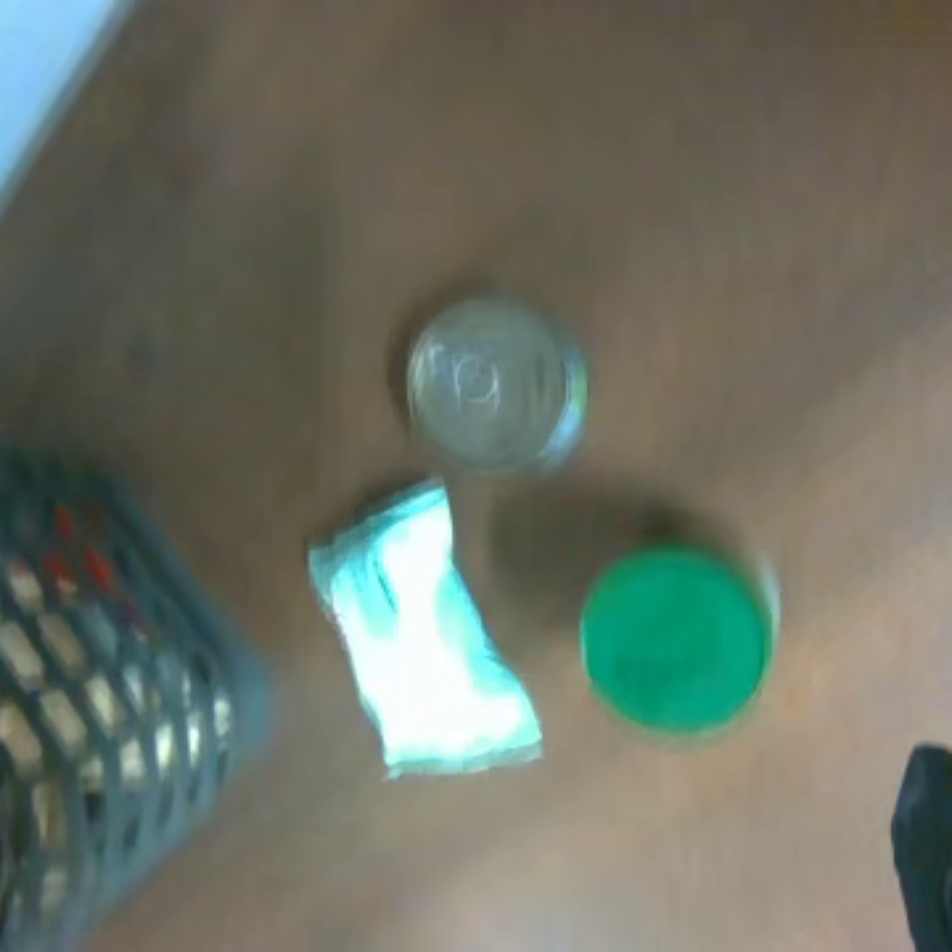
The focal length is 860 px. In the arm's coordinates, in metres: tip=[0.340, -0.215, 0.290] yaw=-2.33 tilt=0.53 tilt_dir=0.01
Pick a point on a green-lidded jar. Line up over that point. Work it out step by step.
Green-lidded jar: pixel (680, 617)
Spot straight below the gripper: (731, 520)
Gap right in the picture ≈ -0.008 m
Gap up in the picture ≈ -0.027 m
Picture right, in the arm's axes = (cos(yaw), sin(yaw)) = (cos(-2.33), sin(-2.33)) = (-0.688, -0.725)
Picture up, in the arm's axes = (-sin(yaw), cos(yaw)) = (0.725, -0.688)
Move = gap right × picture right + gap up × picture up = -0.008 × (-0.688, -0.725) + (-0.027) × (0.725, -0.688) = (-0.014, 0.024) m
Goal = tip + move = (0.340, -0.215) + (-0.014, 0.024) = (0.326, -0.191) m
Length of the move = √((-0.014)² + 0.024²) = 0.028 m
Already lined up (within 0.02 m)? 0.028 ≥ 0.02, so no
